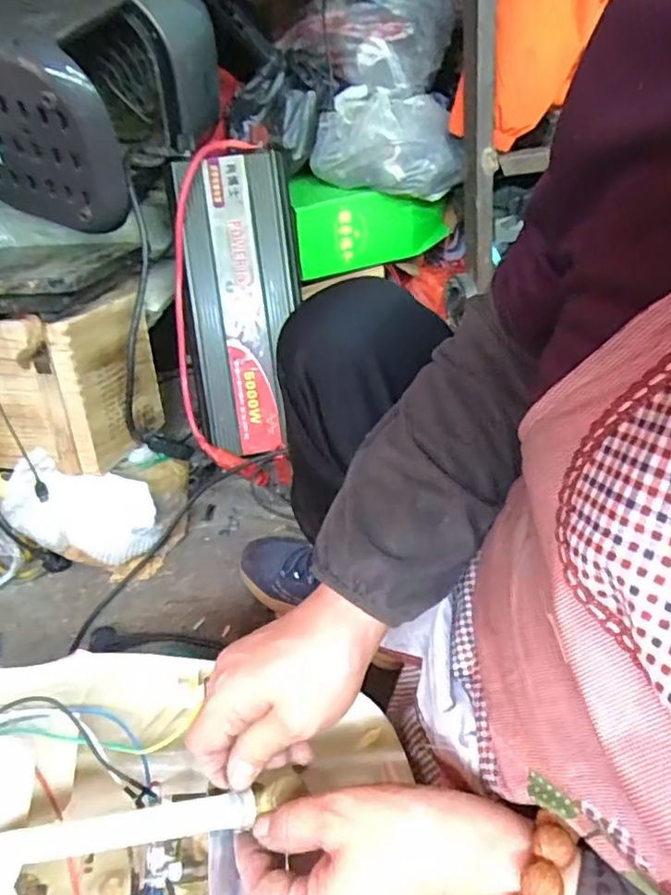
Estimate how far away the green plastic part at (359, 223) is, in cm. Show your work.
Edge pixels: (295, 229), (449, 229)
Actual size ≈ 27.5 cm
Size in the image = 449 - 295 = 154 px
Focal length ≈ 600 px
Depth = focal length · actual size / size in the image = 600 · 27.5 / 154 = 107.1 cm
